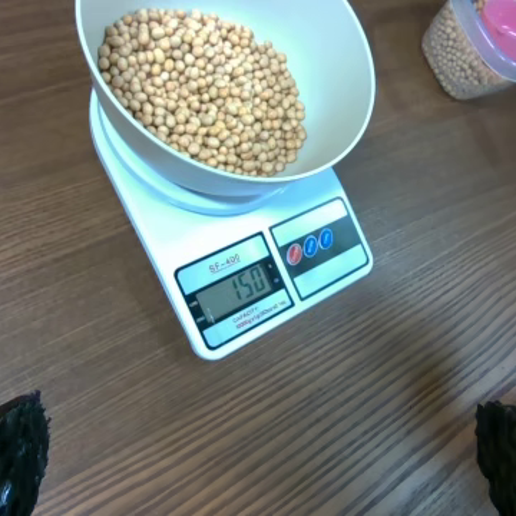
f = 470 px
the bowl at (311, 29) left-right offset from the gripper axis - Right 25 mm.
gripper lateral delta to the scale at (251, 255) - Left 14 mm.
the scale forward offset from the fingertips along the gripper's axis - 206 mm.
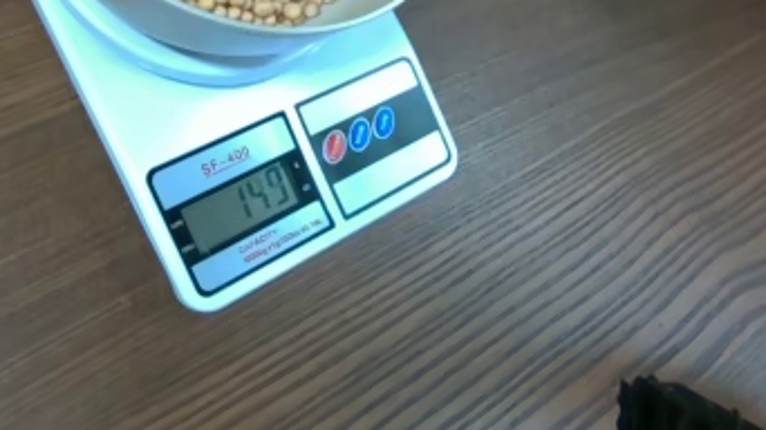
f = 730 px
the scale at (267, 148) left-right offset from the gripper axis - Left 14 mm.
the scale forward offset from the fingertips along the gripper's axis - 206 mm.
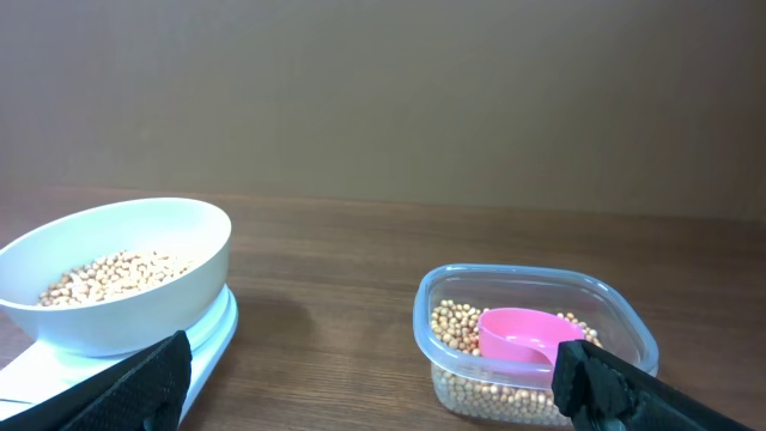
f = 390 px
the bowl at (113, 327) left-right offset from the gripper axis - Left 176 mm.
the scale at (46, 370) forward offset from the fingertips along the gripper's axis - 141 mm.
